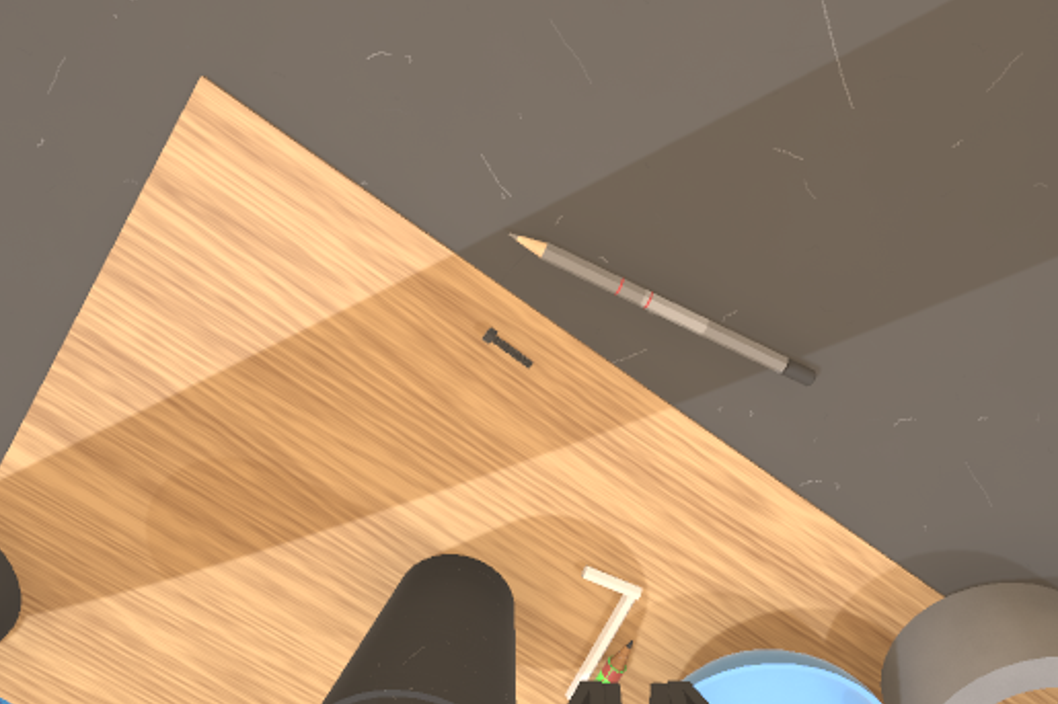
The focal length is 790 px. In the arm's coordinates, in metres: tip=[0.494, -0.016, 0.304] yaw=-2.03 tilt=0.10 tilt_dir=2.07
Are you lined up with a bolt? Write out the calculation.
Bolt: pixel (506, 347)
Going straight down, the gripper lands at: (619, 262)
Error right in the image ≈ -0.047 m
Error up in the image ≈ -0.036 m
Image right, in the arm's axes = (cos(yaw), sin(yaw)) = (cos(-2.03), sin(-2.03)) = (-0.443, -0.896)
Image up, in the arm's axes = (-sin(yaw), cos(yaw)) = (0.896, -0.443)
Move = error right × image right + error up × image up = -0.047 × (-0.443, -0.896) + (-0.036) × (0.896, -0.443) = (-0.011, 0.058) m
New position = tip + move = (0.494, -0.016) + (-0.011, 0.058) = (0.483, 0.042) m
Length of the move = √((-0.011)² + 0.058²) = 0.059 m
Lined up (within 0.02 m)? 0.059 ≥ 0.02, so no
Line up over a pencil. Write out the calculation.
Pencil: pixel (668, 310)
Going straight down, the gripper lands at: (619, 262)
Error right in the image ≈ 0.021 m
Error up in the image ≈ -0.018 m
Image right, in the arm's axes = (cos(yaw), sin(yaw)) = (cos(-2.03), sin(-2.03)) = (-0.443, -0.896)
Image up, in the arm's axes = (-sin(yaw), cos(yaw)) = (0.896, -0.443)
Move = error right × image right + error up × image up = 0.021 × (-0.443, -0.896) + (-0.018) × (0.896, -0.443) = (-0.025, -0.011) m
New position = tip + move = (0.494, -0.016) + (-0.025, -0.011) = (0.469, -0.027) m
Length of the move = √((-0.025)² + (-0.011)²) = 0.027 m
Lined up already (within 0.02 m)? 0.027 ≥ 0.02, so no
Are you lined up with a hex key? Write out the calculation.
Hex key: pixel (611, 624)
Going straight down, the gripper lands at: (619, 262)
Error right in the image ≈ 0.002 m
Error up in the image ≈ -0.178 m
Image right, in the arm's axes = (cos(yaw), sin(yaw)) = (cos(-2.03), sin(-2.03)) = (-0.443, -0.896)
Image up, in the arm's axes = (-sin(yaw), cos(yaw)) = (0.896, -0.443)
Move = error right × image right + error up × image up = 0.002 × (-0.443, -0.896) + (-0.178) × (0.896, -0.443) = (-0.160, 0.077) m
New position = tip + move = (0.494, -0.016) + (-0.160, 0.077) = (0.334, 0.061) m
Length of the move = √((-0.160)² + 0.077²) = 0.178 m
Lined up (within 0.02 m)? 0.178 ≥ 0.02, so no
